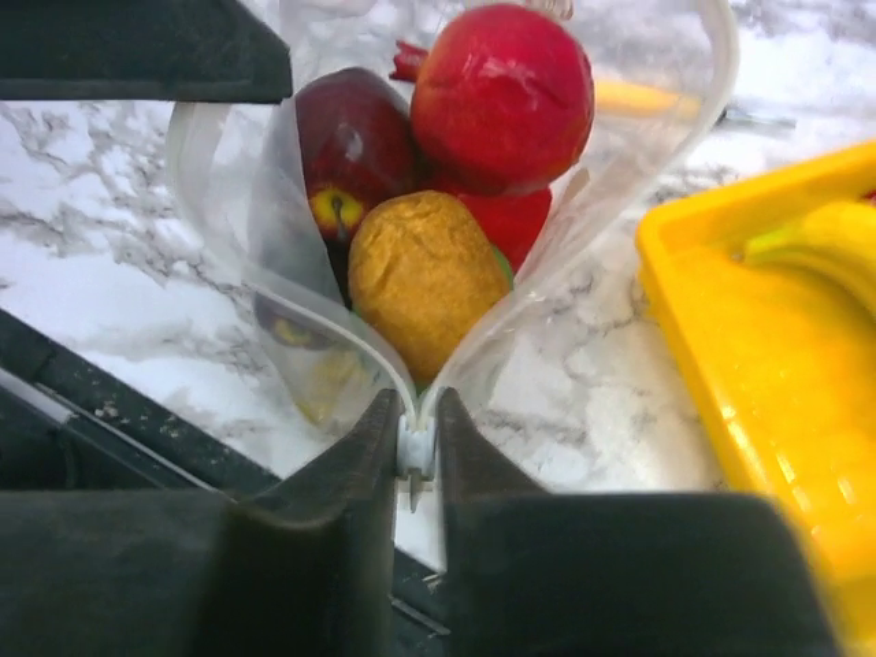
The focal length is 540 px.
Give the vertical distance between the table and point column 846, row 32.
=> Its height is 0 mm.
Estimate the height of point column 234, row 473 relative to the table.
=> It's 0 mm up.
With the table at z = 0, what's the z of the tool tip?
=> I'd estimate 203 mm.
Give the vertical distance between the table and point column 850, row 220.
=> Its height is 63 mm.
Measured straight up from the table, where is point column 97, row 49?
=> Its height is 259 mm.
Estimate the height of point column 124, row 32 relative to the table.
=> Its height is 258 mm.
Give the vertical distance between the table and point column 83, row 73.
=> It's 258 mm up.
